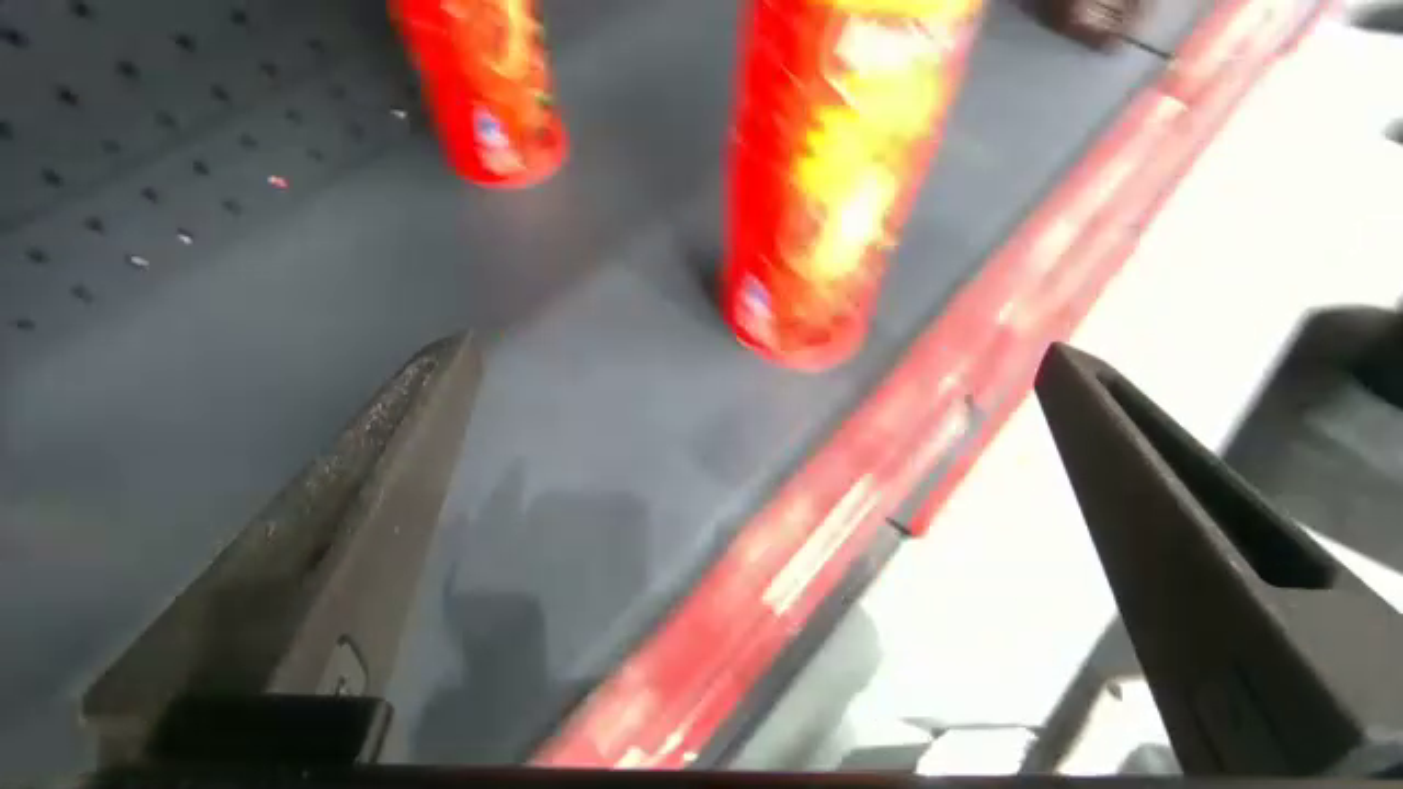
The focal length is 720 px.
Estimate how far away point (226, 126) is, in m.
0.33
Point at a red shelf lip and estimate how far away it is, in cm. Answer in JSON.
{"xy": [649, 715], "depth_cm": 25.5}
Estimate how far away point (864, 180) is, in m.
0.24
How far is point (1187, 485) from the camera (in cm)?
9.4
